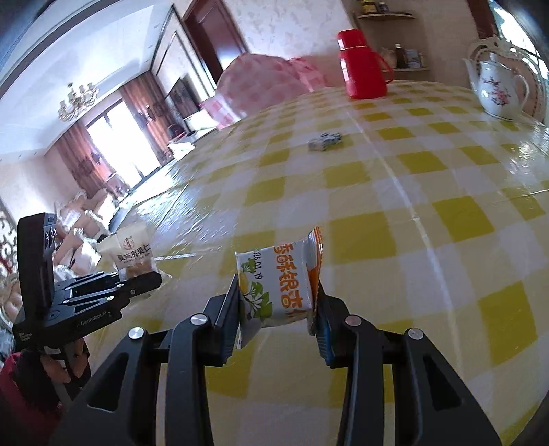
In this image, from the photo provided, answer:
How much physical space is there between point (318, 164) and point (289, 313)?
255mm

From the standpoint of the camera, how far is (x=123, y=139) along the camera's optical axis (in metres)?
3.661

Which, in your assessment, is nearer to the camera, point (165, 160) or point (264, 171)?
point (264, 171)

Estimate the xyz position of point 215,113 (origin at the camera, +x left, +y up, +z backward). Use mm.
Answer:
(381, 714, -1137)

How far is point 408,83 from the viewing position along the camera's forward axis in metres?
0.569

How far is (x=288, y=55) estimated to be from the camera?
1.147 meters

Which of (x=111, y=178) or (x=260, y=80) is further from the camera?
(x=111, y=178)

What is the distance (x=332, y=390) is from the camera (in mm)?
99

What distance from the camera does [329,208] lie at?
22.1 cm

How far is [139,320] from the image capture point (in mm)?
193

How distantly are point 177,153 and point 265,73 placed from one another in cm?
350.7

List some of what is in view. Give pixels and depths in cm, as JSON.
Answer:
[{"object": "orange-and-white snack packet", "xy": [281, 278], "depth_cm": 9.6}]

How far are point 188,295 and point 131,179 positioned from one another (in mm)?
5407

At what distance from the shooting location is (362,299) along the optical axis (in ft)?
0.453

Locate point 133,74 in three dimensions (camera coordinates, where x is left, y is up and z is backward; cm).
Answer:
(313.4, 336.6, -285.6)

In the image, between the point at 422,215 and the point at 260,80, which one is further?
the point at 260,80

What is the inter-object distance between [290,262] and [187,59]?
331.7cm

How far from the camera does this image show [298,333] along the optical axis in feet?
0.450
